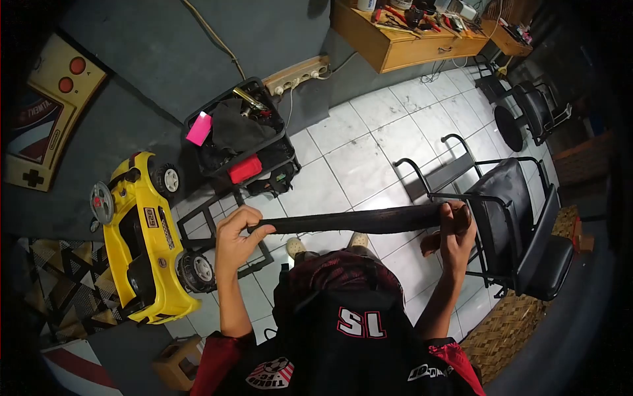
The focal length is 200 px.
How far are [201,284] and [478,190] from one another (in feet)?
3.813

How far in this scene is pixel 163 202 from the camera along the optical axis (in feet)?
2.055

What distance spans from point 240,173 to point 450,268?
0.920 metres

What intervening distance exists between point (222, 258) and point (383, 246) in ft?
3.586

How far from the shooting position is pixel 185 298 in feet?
1.687

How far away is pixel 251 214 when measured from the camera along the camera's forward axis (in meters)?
0.286

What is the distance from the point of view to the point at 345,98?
1283mm

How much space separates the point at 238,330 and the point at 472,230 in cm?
43.2

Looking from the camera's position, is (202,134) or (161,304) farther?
(202,134)

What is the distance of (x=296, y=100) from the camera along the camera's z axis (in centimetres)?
98.0

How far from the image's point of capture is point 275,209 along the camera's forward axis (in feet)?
4.425

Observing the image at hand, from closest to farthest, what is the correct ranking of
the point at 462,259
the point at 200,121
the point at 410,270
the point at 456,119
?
the point at 462,259
the point at 200,121
the point at 410,270
the point at 456,119

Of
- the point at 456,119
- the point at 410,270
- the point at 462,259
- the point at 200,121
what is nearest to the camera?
the point at 462,259

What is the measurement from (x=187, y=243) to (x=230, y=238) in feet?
4.370

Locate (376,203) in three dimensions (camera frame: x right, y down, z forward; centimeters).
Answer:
(41.1, 0.3, 125.7)

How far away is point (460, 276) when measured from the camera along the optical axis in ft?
0.815

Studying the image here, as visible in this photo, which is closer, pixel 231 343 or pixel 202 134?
pixel 231 343

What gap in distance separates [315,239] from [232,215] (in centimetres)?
102.4

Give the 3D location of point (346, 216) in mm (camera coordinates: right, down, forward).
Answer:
(49, 20, 289)

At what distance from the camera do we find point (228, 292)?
29.6 centimetres

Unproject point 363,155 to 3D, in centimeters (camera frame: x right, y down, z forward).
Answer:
(33.7, -31.4, 130.2)

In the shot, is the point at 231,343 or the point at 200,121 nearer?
the point at 231,343

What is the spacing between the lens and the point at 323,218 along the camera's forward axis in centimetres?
29.3
